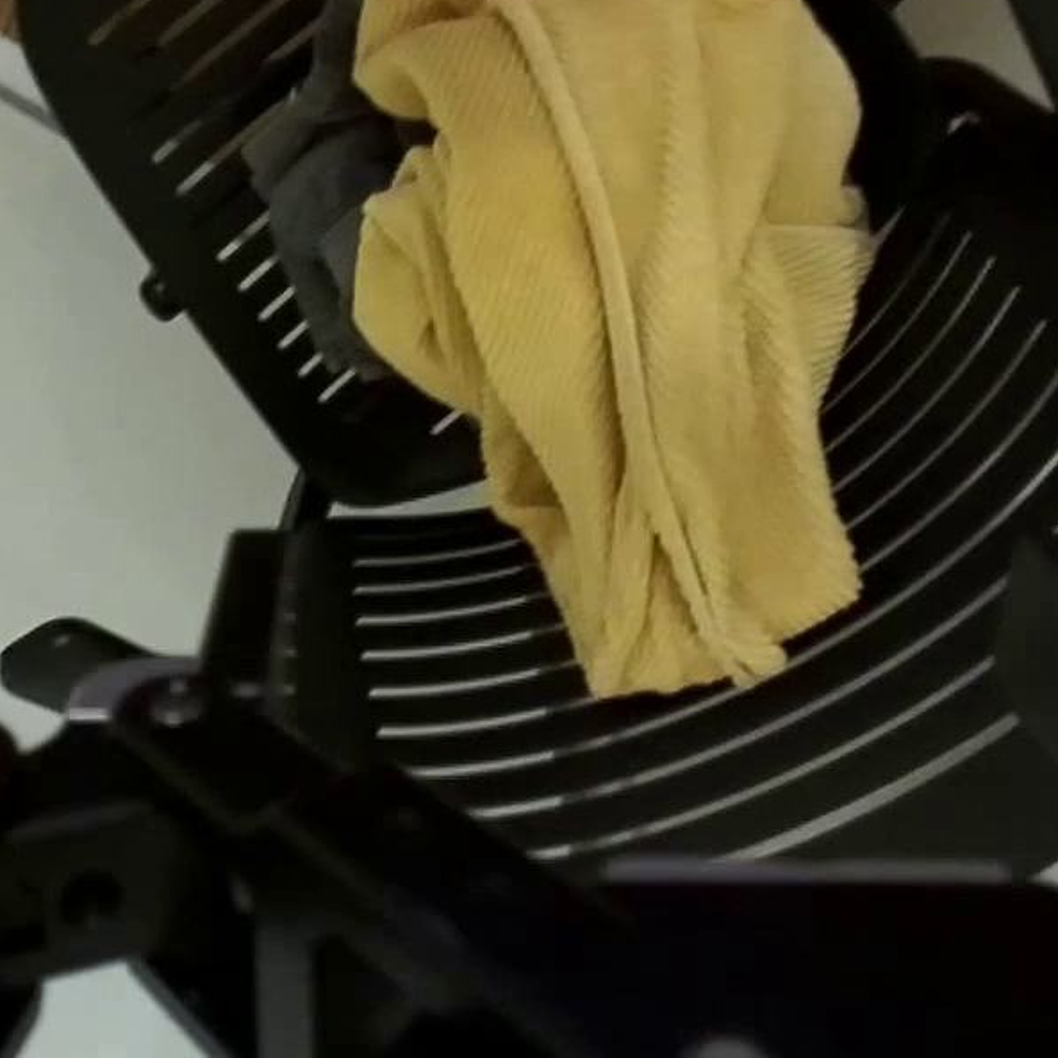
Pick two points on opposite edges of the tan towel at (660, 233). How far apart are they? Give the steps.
Real span ≈ 27.6 cm
Edges: (361, 233), (864, 233)
Apparent span = 864 − 361 = 503 px
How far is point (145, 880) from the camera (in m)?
0.115
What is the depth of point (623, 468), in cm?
66.7
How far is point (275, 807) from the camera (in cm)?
9.5
